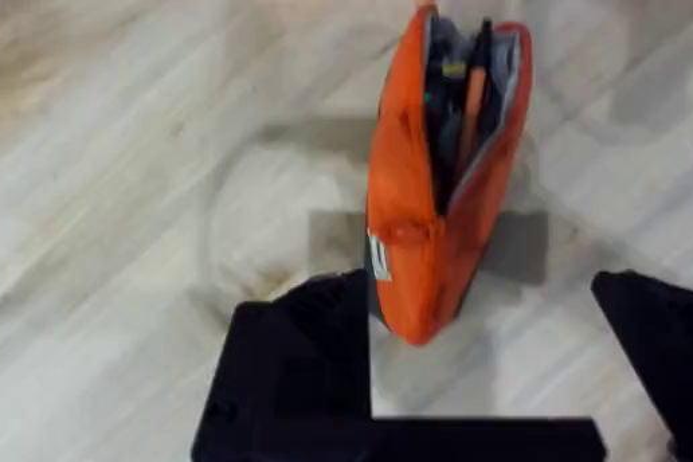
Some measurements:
the orange bag breadth (metres)	0.093
depth at the pen (metres)	0.336
distance from camera to the orange bag (metres)	0.298
